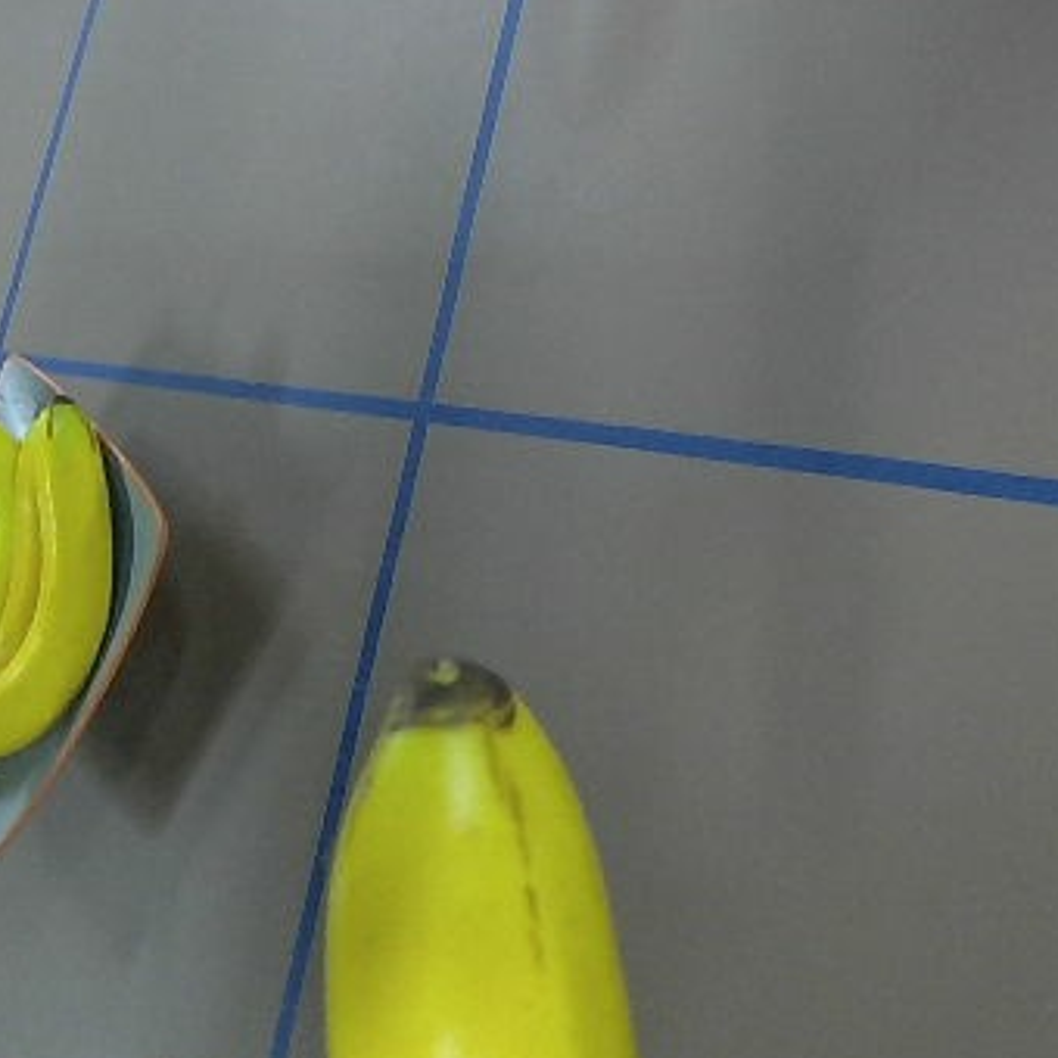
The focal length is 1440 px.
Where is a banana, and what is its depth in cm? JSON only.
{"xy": [471, 956], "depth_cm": 16.5}
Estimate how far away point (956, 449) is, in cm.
55.2
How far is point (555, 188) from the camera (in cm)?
71.1
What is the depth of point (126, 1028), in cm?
74.0
